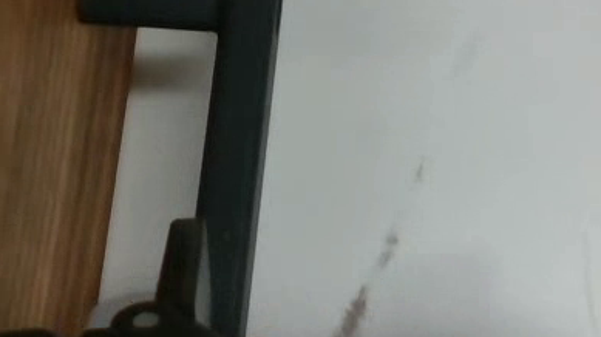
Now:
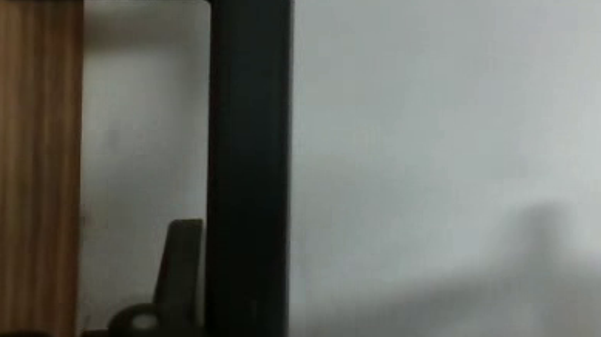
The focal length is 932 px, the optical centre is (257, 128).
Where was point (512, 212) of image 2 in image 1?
out of view
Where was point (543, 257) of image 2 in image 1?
out of view
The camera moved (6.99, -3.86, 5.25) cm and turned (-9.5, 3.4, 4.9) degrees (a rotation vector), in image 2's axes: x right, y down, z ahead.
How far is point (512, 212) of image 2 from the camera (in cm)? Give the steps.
In image 1: out of view, so can't triangulate
Estimated depth ≈ 22.7 cm
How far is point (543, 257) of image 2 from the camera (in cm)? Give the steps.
In image 1: out of view, so can't triangulate
Estimated depth ≈ 22.5 cm
